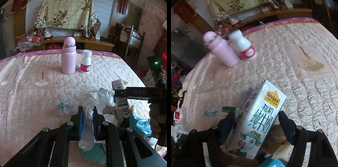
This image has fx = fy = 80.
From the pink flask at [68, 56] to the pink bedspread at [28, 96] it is 22.6 centimeters.
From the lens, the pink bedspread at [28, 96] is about 24.6 centimeters away.
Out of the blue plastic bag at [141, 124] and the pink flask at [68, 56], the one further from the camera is the pink flask.
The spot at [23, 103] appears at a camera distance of 22.0 centimeters.
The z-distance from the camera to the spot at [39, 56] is 50.2 centimeters.
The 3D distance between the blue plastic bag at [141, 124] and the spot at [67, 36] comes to 166.8 centimeters.
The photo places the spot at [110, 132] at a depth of 5.9 centimeters.
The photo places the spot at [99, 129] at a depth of 6.8 centimeters.
